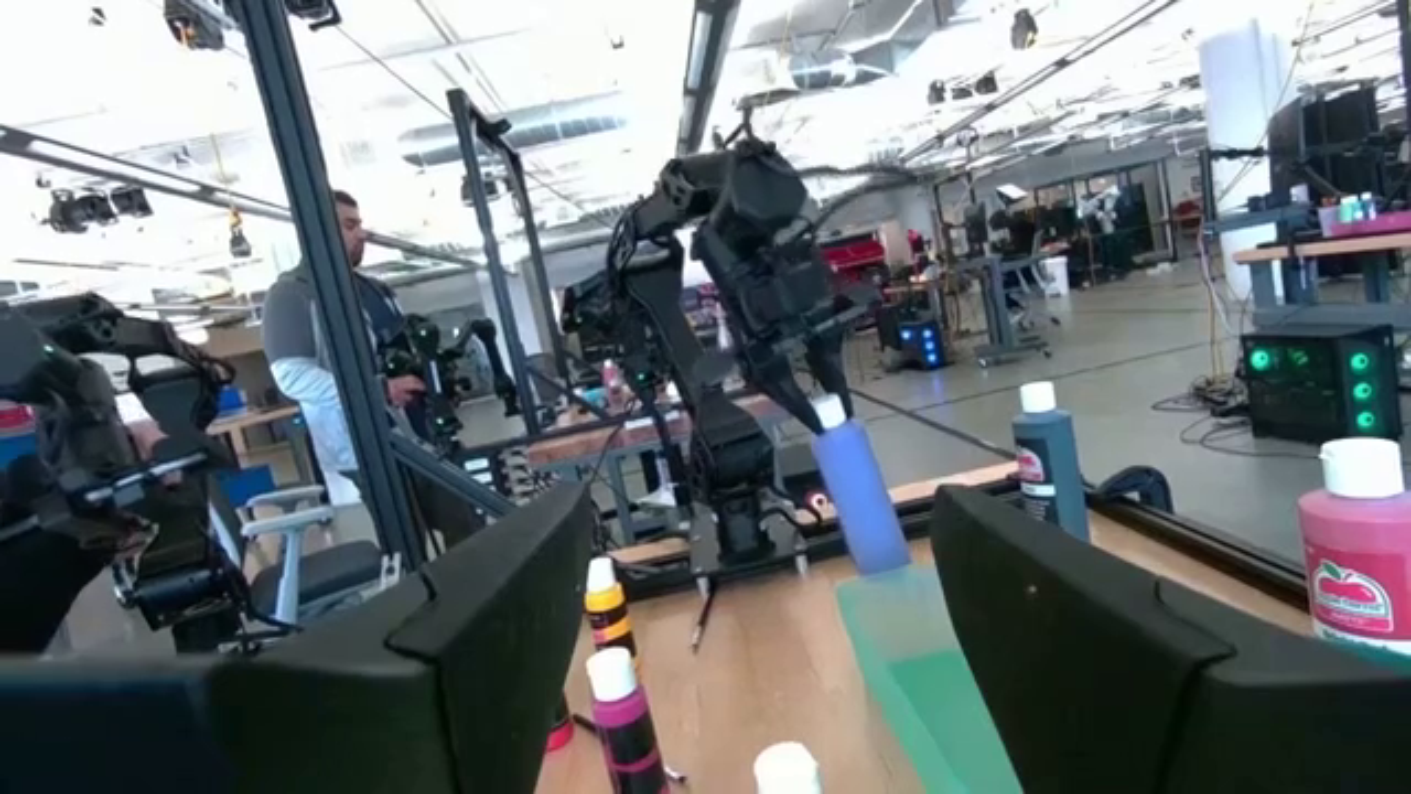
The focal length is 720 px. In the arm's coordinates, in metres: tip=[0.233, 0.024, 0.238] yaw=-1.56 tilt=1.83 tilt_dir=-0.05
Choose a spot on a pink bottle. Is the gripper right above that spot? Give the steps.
Pink bottle: at (1356, 561)
Going straight down, the gripper lands: below the image
Offset right in the image ≈ 0.268 m
Offset up in the image ≈ 0.215 m
Image right, in the arm's axes = (cos(yaw), sin(yaw)) = (cos(-1.56), sin(-1.56)) = (0.011, -1.000)
Image up, in the arm's axes = (-sin(yaw), cos(yaw)) = (1.000, 0.011)
Move = offset right * image right + offset up * image up = 0.268 * (0.011, -1.000) + 0.215 * (1.000, 0.011) = (0.218, -0.266) m
Goal = tip + move = (0.233, 0.024) + (0.218, -0.266) = (0.451, -0.242) m
Length of the move = sqrt(0.218^2 + (-0.266)^2) = 0.344 m
Lined up (within 0.02 m)? 0.344 >= 0.02, so no
